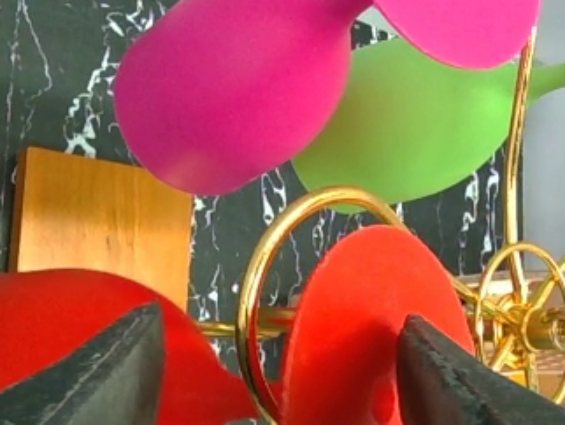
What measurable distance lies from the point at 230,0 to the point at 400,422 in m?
0.17

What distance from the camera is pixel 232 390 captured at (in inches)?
7.08

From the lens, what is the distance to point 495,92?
293 mm

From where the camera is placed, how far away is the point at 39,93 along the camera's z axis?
45.1 centimetres

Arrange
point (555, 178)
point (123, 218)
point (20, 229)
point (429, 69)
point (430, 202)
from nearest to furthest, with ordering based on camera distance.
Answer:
point (429, 69) < point (20, 229) < point (123, 218) < point (430, 202) < point (555, 178)

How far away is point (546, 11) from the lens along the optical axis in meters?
0.72

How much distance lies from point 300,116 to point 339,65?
0.076ft

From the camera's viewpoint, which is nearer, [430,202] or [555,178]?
[430,202]

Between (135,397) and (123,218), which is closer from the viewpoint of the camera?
(135,397)

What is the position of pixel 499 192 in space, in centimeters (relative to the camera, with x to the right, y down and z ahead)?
(24.2, -2.2, 76.8)

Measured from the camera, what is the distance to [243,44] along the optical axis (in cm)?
24.3

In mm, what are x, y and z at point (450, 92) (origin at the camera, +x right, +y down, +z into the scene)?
(72, -52, 298)

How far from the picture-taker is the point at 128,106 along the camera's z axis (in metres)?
0.29

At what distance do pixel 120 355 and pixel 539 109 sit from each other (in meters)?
0.82

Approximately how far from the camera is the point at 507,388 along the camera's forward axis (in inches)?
3.84

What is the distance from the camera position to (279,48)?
0.779 feet
